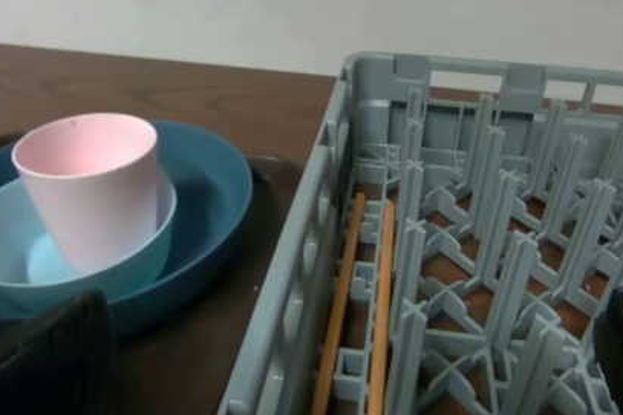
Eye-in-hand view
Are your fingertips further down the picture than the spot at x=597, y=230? Yes
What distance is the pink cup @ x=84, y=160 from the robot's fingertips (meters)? 0.277 m
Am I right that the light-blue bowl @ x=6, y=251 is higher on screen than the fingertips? Yes
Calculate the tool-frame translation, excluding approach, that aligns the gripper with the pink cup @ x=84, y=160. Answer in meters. Left 0.168 m / down 0.064 m
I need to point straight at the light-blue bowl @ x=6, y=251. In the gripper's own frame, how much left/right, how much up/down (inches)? Left 8.3 in / down 4.4 in
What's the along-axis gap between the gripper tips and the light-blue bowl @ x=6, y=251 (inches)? 7.0 in
